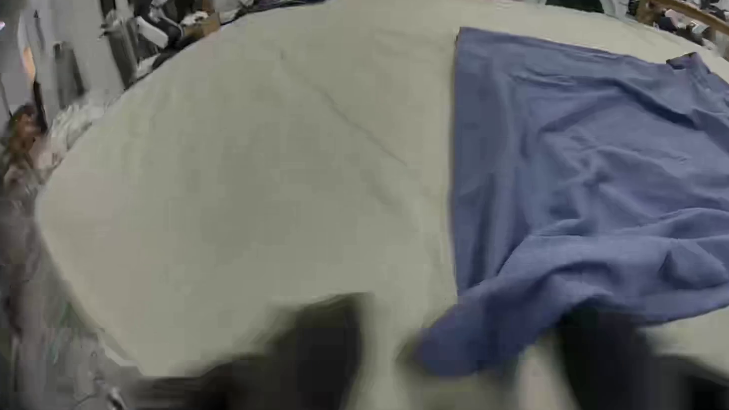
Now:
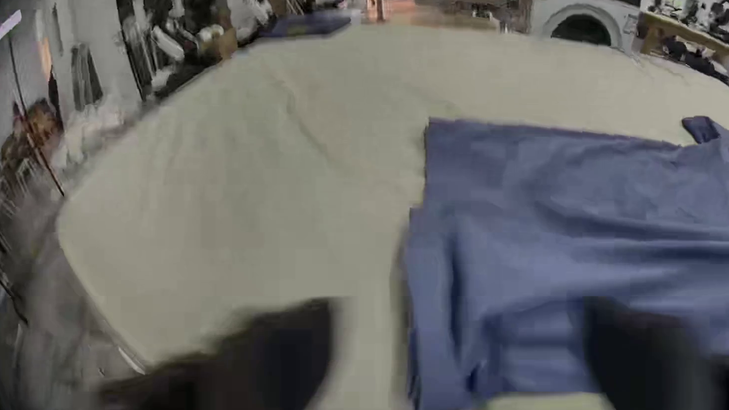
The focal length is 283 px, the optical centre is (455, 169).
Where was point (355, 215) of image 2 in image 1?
[364, 151]
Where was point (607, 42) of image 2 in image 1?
[601, 11]
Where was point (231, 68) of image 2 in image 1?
[217, 38]
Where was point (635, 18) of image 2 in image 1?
out of view
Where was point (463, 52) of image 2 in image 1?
[461, 12]
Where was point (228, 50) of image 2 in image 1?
[213, 29]
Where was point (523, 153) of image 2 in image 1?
[539, 92]
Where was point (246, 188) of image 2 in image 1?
[237, 137]
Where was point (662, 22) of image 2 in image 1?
out of view
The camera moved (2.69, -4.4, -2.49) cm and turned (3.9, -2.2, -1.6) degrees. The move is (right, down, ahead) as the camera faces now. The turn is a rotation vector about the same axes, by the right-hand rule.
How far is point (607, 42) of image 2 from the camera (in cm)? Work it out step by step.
In image 1: (601, 11)
Lens distortion: too large to triangulate
Estimated depth ≈ 130.1 cm
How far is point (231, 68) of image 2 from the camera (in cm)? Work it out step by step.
In image 1: (217, 38)
Lens distortion: too large to triangulate
Estimated depth ≈ 58.8 cm
